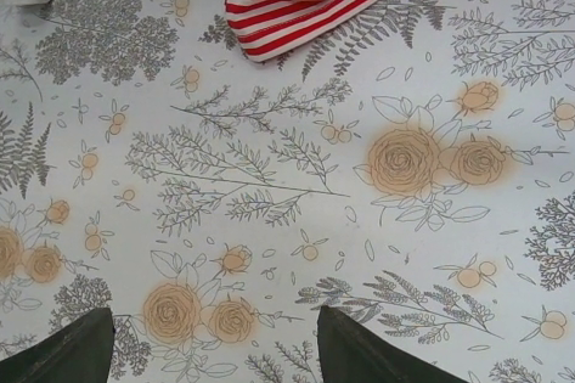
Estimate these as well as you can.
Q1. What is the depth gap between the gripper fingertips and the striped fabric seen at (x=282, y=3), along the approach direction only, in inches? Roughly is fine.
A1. 9 inches

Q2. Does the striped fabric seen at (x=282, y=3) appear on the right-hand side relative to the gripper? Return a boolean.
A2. True

